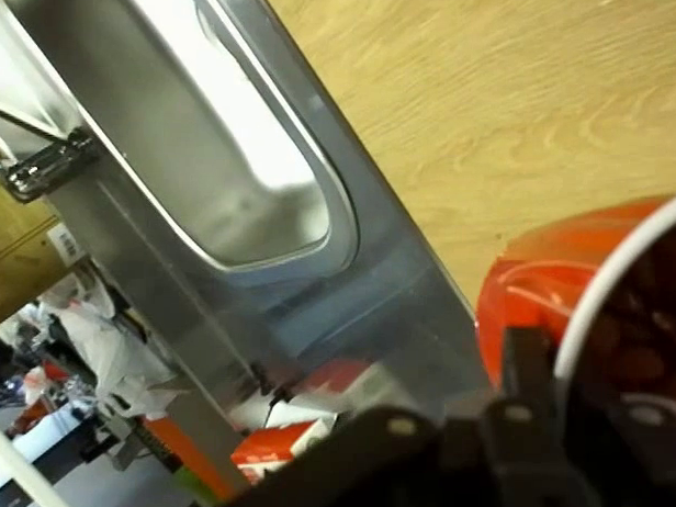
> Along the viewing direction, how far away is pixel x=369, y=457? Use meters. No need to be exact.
0.11 m
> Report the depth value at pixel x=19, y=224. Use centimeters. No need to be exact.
112 cm
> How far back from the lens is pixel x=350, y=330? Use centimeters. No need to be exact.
81 cm
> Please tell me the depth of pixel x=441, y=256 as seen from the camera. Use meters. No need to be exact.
0.61 m
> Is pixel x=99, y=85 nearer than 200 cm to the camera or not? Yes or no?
yes
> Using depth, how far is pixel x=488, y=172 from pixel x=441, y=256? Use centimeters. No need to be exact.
11 cm
